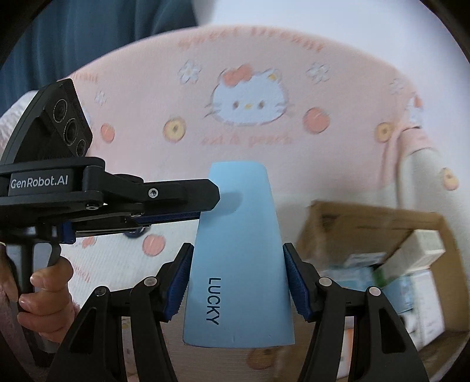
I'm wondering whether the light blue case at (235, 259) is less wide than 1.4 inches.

no

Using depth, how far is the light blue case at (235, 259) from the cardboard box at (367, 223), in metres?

Estimated: 0.191 metres.

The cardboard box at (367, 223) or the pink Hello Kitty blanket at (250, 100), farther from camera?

The pink Hello Kitty blanket, it's more distant.

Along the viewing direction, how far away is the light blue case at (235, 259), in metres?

Somewhere near 0.103 metres.

